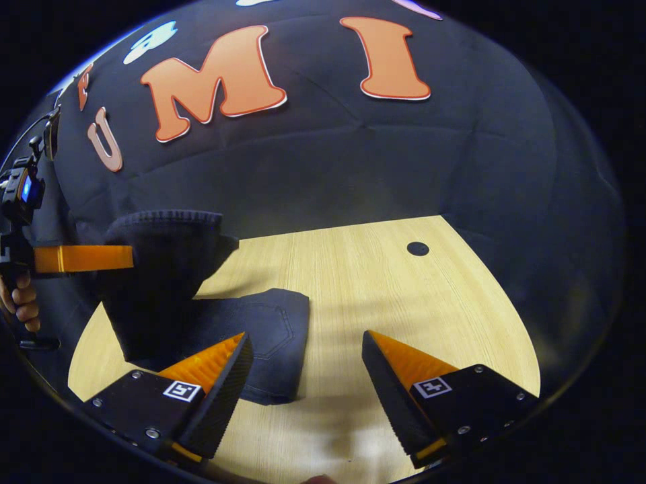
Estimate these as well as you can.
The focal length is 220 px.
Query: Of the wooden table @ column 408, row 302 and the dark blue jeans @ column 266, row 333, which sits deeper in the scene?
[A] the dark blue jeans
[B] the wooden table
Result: [B] the wooden table
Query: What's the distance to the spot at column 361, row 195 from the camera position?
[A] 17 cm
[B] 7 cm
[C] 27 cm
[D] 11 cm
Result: [C] 27 cm
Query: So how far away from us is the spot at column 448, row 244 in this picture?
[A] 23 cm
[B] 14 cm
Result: [A] 23 cm
